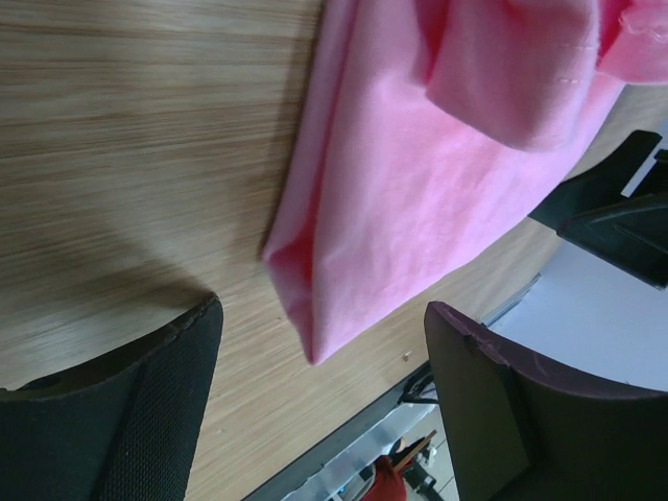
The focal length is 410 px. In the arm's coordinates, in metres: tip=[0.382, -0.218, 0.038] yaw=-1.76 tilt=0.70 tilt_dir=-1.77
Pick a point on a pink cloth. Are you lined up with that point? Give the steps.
Pink cloth: pixel (451, 110)
Where the gripper would land if lowered straight down: (325, 302)
Error right in the picture ≈ 0.034 m
Error up in the picture ≈ 0.070 m
Picture right, in the arm's axes = (cos(yaw), sin(yaw)) = (cos(-1.76), sin(-1.76)) = (-0.188, -0.982)
Picture up, in the arm's axes = (-sin(yaw), cos(yaw)) = (0.982, -0.188)
Move = error right × picture right + error up × picture up = 0.034 × (-0.188, -0.982) + 0.070 × (0.982, -0.188) = (0.062, -0.047) m
Goal = tip + move = (0.382, -0.218) + (0.062, -0.047) = (0.444, -0.265) m
Distance to move = √(0.062² + (-0.047)²) = 0.078 m
Lined up (within 0.02 m)? 0.078 ≥ 0.02, so no
